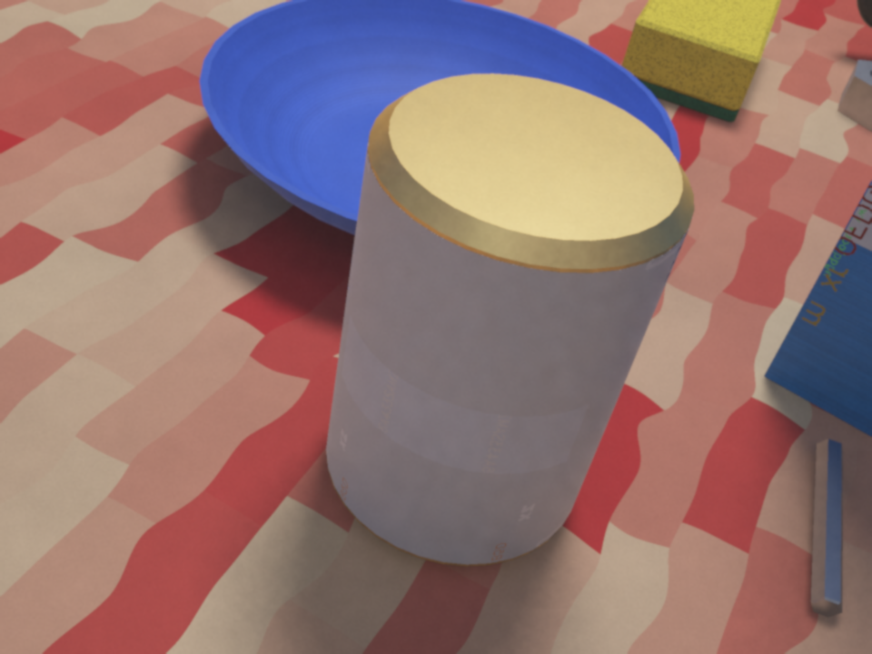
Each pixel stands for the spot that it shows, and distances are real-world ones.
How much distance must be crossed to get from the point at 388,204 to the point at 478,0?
1.219 ft

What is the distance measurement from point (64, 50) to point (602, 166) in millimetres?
304

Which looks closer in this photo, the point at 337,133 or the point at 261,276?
the point at 261,276

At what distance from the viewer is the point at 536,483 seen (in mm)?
240

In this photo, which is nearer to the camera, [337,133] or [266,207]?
[266,207]

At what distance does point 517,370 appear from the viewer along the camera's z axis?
21.0 centimetres

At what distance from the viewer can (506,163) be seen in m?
0.21

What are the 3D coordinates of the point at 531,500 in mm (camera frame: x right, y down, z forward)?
(24, 43, 245)

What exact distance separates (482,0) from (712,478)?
33.4cm

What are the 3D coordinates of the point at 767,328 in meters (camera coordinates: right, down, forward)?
(0.123, 0.001, 0.363)

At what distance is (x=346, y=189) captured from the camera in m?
0.38

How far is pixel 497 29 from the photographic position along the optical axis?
1.466 feet

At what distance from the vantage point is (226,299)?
32.6cm

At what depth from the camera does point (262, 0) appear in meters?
0.49

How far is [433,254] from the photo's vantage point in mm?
197

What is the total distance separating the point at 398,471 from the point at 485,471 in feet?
0.07

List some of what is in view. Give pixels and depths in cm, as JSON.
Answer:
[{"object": "can", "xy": [494, 309], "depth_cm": 19.9}]

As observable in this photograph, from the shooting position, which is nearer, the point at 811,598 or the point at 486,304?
the point at 486,304
